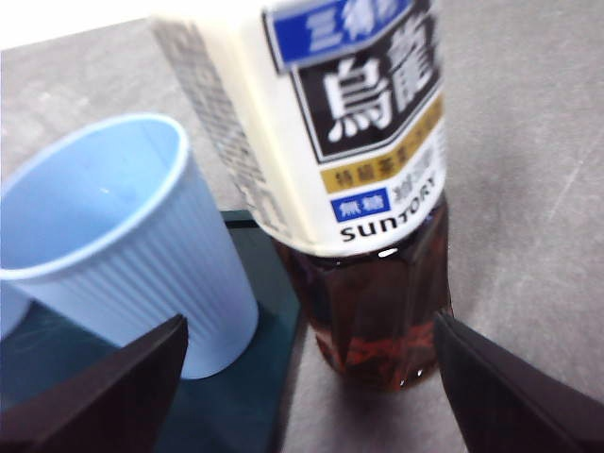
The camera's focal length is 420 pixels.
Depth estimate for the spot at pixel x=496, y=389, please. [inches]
It's roughly 3.4 inches from the lens.
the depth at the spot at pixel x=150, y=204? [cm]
Somewhere near 14.0 centimetres.
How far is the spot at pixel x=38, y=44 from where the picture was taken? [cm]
Estimated at 66.4 centimetres.
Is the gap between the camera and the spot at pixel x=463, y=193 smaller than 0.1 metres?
No.
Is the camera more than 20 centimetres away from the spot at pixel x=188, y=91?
No.
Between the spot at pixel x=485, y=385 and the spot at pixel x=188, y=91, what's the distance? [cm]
It's about 9.3 centimetres.
